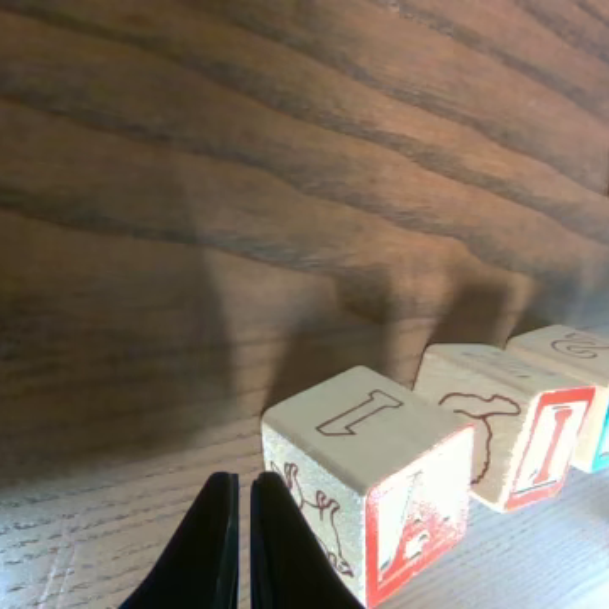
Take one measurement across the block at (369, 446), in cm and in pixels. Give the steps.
Real size ≈ 4.0 cm
Edges: (326, 381), (440, 553)
Size in pixels = √((440 − 326)² + (553 − 381)²) = 206 px
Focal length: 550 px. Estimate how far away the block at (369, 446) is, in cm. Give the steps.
Distance = focal length × real size / size in pixels = 550 × 4.0 / 206 = 10.7 cm
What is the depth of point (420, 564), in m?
0.10
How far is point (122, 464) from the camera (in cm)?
9.9
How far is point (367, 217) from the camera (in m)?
0.12
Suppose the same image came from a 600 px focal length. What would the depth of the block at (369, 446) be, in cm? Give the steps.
Distance = focal length × real size / size in pixels = 600 × 4.0 / 206 = 11.7 cm
